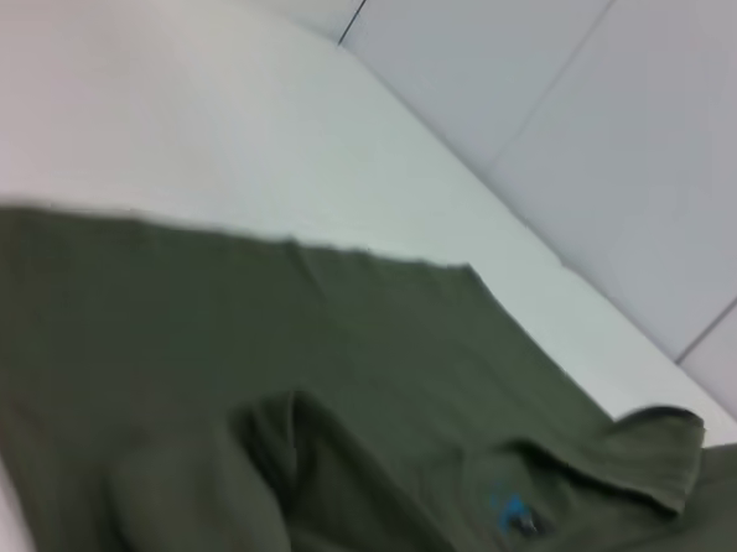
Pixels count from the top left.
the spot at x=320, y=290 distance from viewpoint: 53.5cm
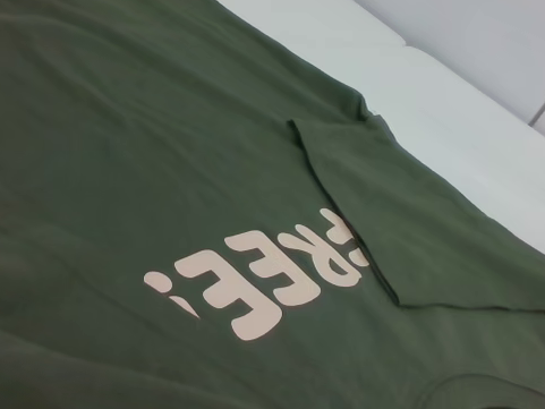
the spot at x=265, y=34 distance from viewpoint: 67.1cm
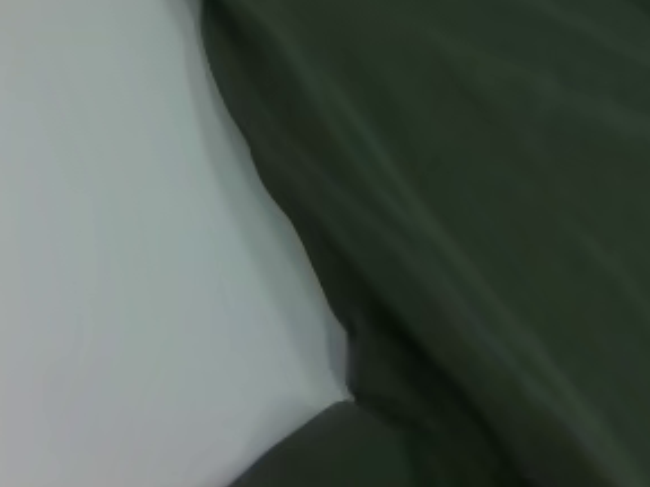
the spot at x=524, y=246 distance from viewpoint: 37.5cm
